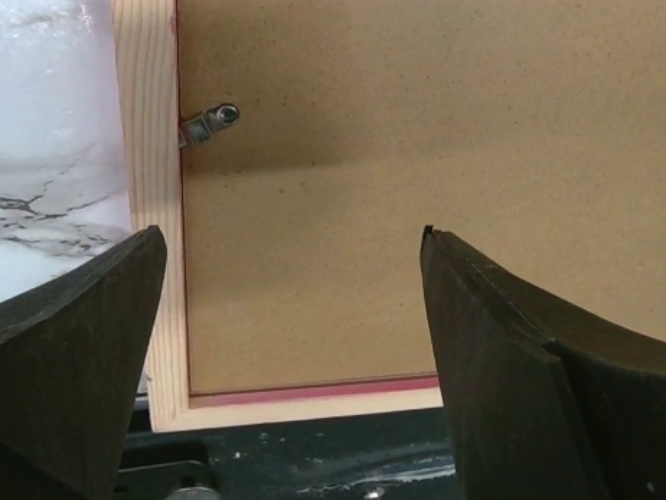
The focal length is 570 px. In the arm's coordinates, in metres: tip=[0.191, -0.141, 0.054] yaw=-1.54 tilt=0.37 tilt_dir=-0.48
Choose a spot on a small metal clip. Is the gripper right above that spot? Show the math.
Small metal clip: pixel (199, 127)
Going straight down, the gripper lands at: (275, 157)
Error right in the image ≈ -0.024 m
Error up in the image ≈ 0.014 m
Image right, in the arm's axes = (cos(yaw), sin(yaw)) = (cos(-1.54), sin(-1.54)) = (0.031, -1.000)
Image up, in the arm's axes = (-sin(yaw), cos(yaw)) = (1.000, 0.031)
Move = error right × image right + error up × image up = -0.024 × (0.031, -1.000) + 0.014 × (1.000, 0.031) = (0.013, 0.024) m
New position = tip + move = (0.191, -0.141) + (0.013, 0.024) = (0.204, -0.117) m
Distance to move = √(0.013² + 0.024²) = 0.027 m
Lined up (within 0.02 m)? 0.027 ≥ 0.02, so no
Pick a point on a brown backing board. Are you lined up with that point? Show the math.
Brown backing board: pixel (492, 30)
Going straight down, the gripper lands at: (275, 157)
Error right in the image ≈ 0.070 m
Error up in the image ≈ 0.039 m
Image right, in the arm's axes = (cos(yaw), sin(yaw)) = (cos(-1.54), sin(-1.54)) = (0.031, -1.000)
Image up, in the arm's axes = (-sin(yaw), cos(yaw)) = (1.000, 0.031)
Move = error right × image right + error up × image up = 0.070 × (0.031, -1.000) + 0.039 × (1.000, 0.031) = (0.041, -0.069) m
New position = tip + move = (0.191, -0.141) + (0.041, -0.069) = (0.232, -0.210) m
Distance to move = √(0.041² + (-0.069)²) = 0.080 m
Lined up (within 0.02 m)? 0.080 ≥ 0.02, so no
